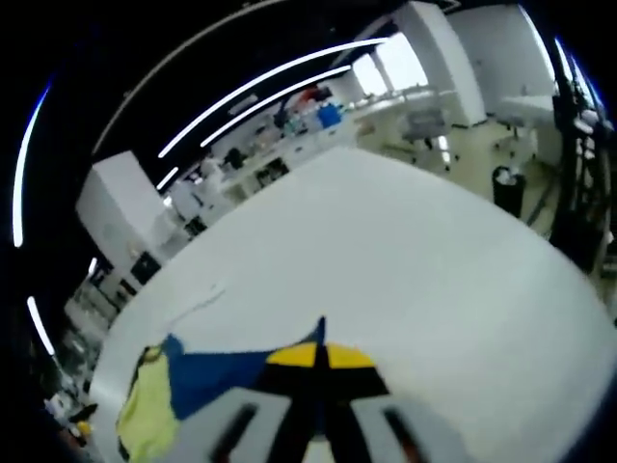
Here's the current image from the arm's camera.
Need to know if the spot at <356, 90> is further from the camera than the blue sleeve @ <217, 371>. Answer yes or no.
yes
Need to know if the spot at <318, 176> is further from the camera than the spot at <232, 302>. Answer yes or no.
yes
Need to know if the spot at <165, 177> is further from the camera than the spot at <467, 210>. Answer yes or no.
yes
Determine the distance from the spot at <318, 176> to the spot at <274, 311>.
0.489 metres
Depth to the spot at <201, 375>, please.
0.218 metres
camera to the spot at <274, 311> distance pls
0.265 metres
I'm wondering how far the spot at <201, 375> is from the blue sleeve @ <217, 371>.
0.040 metres
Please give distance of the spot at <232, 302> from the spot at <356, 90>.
7.298 metres
